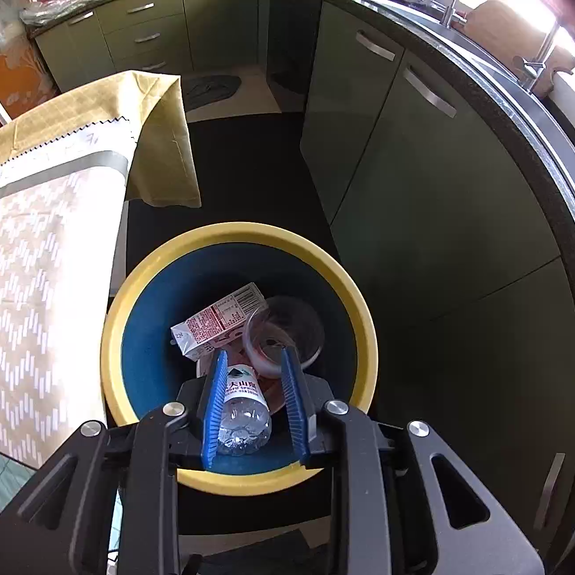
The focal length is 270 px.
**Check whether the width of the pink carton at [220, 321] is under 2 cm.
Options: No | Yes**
No

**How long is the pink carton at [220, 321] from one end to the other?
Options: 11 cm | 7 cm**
11 cm

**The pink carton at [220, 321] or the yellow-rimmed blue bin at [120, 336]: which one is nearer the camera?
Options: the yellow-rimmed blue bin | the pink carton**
the yellow-rimmed blue bin

